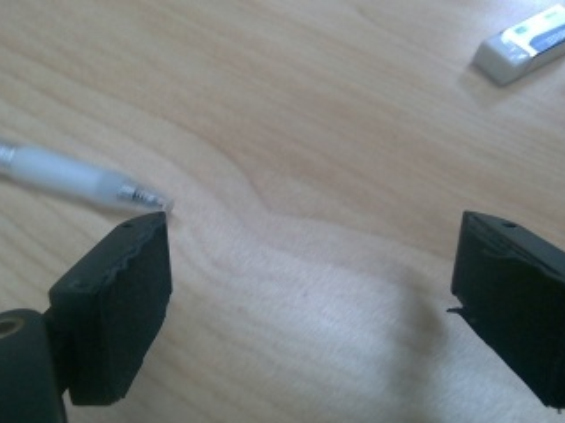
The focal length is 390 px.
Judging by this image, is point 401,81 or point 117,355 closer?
point 117,355

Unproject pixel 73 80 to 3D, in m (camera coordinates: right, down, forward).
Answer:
(-0.084, -0.053, 0.152)

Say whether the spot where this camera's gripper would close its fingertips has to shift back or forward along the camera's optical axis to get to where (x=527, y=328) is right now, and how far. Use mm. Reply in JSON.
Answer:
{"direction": "back", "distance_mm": 43}

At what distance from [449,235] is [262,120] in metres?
0.077

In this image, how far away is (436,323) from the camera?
11.1 centimetres

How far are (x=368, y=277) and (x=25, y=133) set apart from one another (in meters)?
0.132

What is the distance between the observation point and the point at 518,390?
103 millimetres

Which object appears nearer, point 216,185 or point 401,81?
point 216,185

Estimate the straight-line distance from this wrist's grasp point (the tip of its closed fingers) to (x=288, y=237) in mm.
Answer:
12

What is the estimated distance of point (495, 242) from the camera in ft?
0.256

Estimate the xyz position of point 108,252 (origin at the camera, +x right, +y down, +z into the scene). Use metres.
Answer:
(-0.033, 0.008, 0.073)

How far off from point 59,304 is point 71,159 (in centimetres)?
7.8

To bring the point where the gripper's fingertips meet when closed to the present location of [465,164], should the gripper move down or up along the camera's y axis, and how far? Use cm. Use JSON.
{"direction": "up", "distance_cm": 2.3}

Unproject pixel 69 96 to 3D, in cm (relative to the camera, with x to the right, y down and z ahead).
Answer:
(-8.3, -4.5, 14.8)

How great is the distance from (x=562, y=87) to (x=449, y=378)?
12.7 centimetres

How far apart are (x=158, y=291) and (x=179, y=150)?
0.065 meters

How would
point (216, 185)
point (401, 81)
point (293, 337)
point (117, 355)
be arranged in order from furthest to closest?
point (401, 81)
point (216, 185)
point (293, 337)
point (117, 355)

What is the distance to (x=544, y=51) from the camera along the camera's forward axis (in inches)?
5.86

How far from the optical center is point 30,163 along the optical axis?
0.122 metres

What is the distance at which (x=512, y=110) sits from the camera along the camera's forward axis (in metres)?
0.148

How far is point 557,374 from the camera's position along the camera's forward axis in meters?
0.063

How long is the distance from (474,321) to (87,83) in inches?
6.15

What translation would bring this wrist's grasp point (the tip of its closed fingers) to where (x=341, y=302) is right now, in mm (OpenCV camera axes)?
(10, 20, 1)

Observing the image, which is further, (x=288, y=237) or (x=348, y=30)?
(x=348, y=30)

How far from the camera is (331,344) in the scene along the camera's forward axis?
10.8 cm

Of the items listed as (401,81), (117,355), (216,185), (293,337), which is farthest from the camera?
(401,81)

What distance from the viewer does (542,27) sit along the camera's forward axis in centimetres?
15.4
